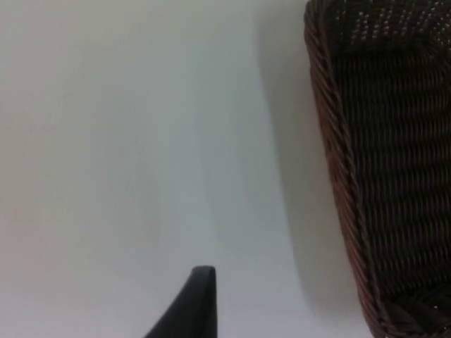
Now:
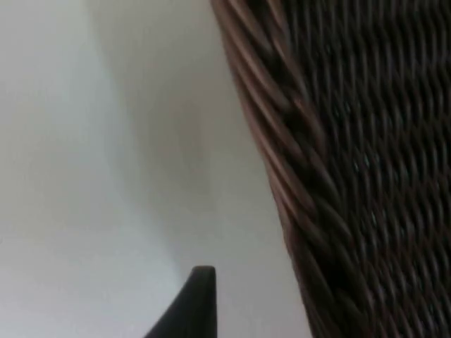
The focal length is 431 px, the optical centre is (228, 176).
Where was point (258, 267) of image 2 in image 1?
[320, 186]
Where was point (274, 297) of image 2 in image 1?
[327, 202]
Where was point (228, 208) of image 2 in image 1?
[309, 158]
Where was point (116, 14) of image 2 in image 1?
[274, 79]
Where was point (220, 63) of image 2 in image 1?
[312, 101]
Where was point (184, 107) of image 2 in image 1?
[295, 115]
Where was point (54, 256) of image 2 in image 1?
[240, 158]
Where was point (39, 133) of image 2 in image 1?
[242, 114]
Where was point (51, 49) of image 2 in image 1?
[250, 87]
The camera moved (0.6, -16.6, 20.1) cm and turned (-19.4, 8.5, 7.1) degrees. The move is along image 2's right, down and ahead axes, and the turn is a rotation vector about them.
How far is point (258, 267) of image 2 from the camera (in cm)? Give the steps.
Same point in image 1: (320, 186)
Lens distortion: small
With the camera's turn undone = (320, 186) rotated by (19.4, -8.5, -7.1) degrees = (249, 29)
Parallax in y = 29 - 267 = -238 px
Pixels from centre = 29 - 176 = -147 px
Depth = (focal length · move down - pixels from centre · move ahead) / parallax = (431 · (-16.6) - (-147) · 20.1) / (-238) = (-7154.6 - (-2954.7)) / (-238) = -4199.9 / (-238) = 17.6 cm
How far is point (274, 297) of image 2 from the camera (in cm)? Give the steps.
Same point in image 1: (327, 202)
Lens distortion: small
With the camera's turn undone = (327, 202) rotated by (19.4, -8.5, -7.1) degrees = (257, 45)
Parallax in y = 45 - 297 = -252 px
Pixels from centre = 45 - 176 = -131 px
Depth = (focal length · move down - pixels from centre · move ahead) / parallax = (431 · (-16.6) - (-131) · 20.1) / (-252) = (-7154.6 - (-2633.1)) / (-252) = -4521.5 / (-252) = 17.9 cm
